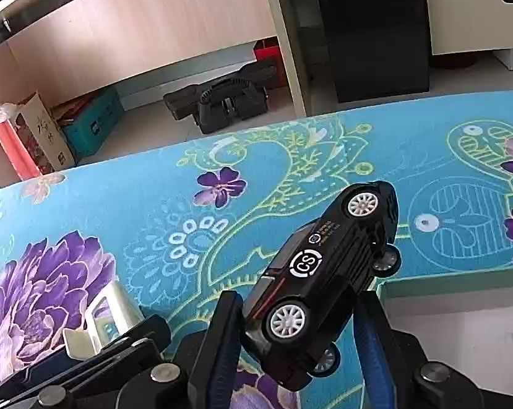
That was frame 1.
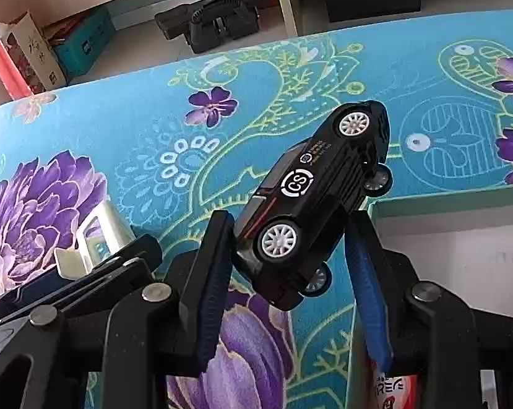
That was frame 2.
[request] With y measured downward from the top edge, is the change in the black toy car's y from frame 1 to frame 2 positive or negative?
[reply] negative
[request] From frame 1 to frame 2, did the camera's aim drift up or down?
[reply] down
